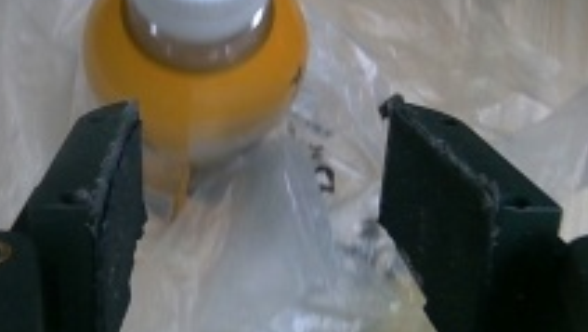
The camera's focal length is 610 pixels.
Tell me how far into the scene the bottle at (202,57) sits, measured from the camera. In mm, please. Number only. 131
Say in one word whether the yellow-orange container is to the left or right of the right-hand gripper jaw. Left
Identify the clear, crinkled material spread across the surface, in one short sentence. It is a sheet or bag of transparent plastic.
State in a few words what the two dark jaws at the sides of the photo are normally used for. Gripping and holding objects
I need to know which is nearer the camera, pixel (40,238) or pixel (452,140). pixel (40,238)
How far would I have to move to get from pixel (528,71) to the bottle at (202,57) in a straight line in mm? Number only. 216
